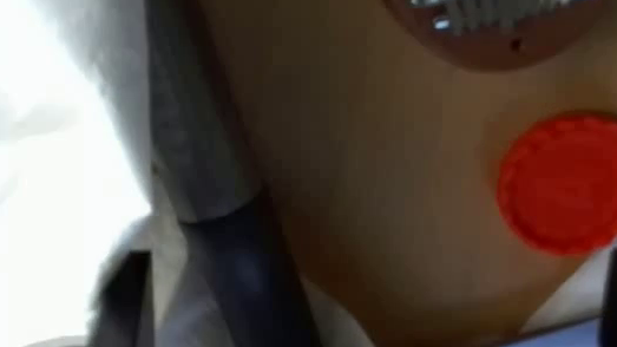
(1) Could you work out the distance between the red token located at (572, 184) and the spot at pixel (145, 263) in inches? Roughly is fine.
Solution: 4 inches
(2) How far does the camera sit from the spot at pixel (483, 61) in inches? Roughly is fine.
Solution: 7 inches
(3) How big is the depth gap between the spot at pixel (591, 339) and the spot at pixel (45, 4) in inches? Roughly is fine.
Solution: 3 inches
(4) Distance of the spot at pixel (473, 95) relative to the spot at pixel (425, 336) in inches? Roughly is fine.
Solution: 2 inches
